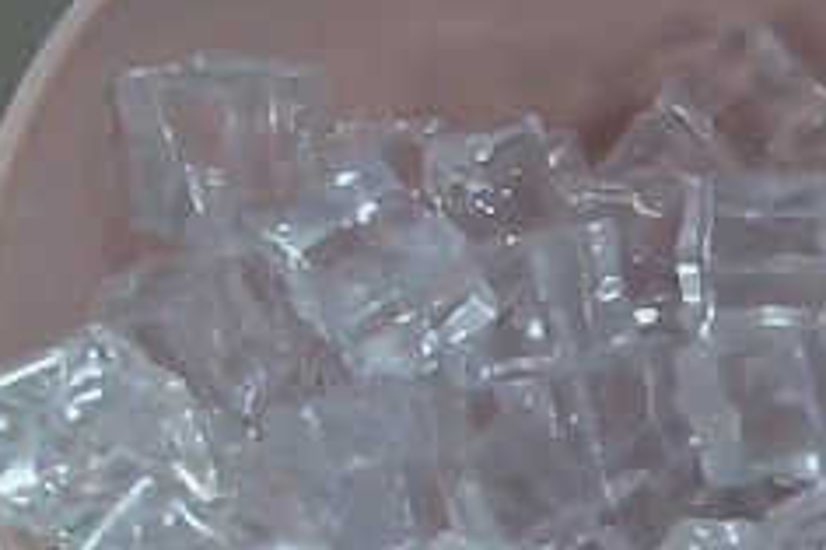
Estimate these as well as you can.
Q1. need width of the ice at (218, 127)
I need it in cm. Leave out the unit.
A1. 2.5

